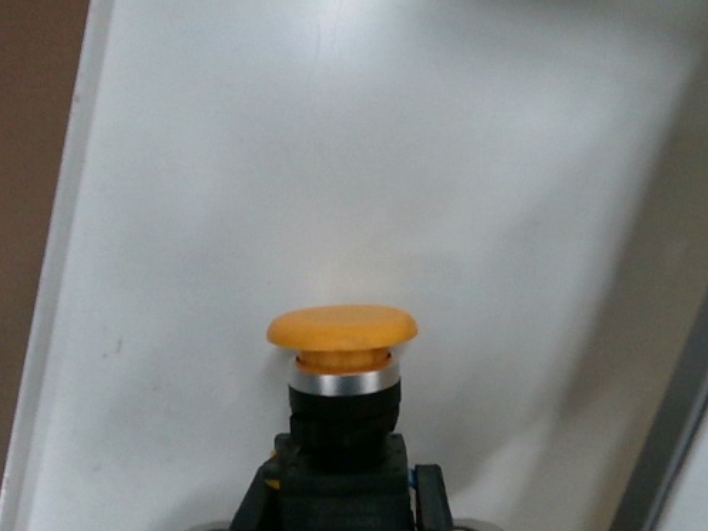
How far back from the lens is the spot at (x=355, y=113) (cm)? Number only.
18

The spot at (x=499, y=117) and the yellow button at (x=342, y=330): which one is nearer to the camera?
yellow button at (x=342, y=330)

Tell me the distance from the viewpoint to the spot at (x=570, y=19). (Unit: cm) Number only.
18

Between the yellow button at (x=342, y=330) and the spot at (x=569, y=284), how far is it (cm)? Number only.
10

